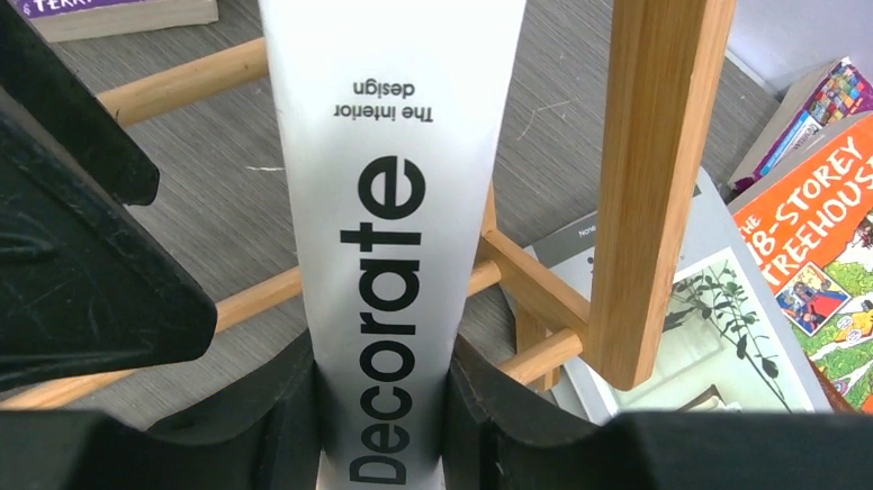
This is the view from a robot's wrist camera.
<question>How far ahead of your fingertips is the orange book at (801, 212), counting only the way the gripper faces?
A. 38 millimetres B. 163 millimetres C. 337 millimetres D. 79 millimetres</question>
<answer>B. 163 millimetres</answer>
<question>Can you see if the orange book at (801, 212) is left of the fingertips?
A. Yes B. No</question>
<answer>B. No</answer>
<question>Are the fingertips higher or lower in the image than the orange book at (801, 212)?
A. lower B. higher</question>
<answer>A. lower</answer>
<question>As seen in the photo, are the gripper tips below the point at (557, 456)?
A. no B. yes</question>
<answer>A. no</answer>
